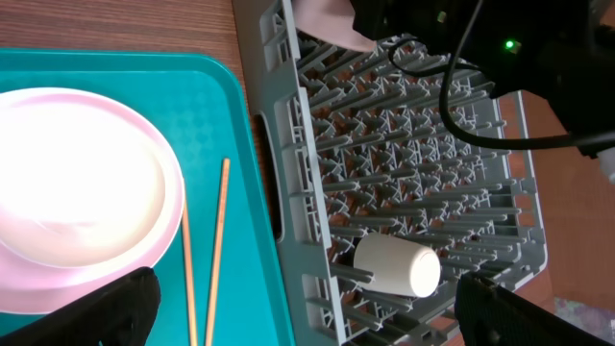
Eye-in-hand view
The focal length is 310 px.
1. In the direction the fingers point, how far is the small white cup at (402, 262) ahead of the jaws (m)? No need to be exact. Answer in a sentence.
Moving straight along its axis, the tool tip reaches the level of the small white cup at (402, 262) after 0.20 m.
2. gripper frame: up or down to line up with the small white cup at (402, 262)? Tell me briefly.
You'd move down.
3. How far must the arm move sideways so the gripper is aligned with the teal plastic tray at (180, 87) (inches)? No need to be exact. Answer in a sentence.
For the fingers to line up with the teal plastic tray at (180, 87), the hand should shift 5 in left.
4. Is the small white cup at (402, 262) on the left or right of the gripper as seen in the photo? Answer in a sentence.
Compared with the jaws, the small white cup at (402, 262) is off to the right.
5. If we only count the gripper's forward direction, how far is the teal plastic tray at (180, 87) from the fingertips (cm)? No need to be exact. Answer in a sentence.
Depth-wise, along the approach, the teal plastic tray at (180, 87) lies in front of the fingers by 28 cm.
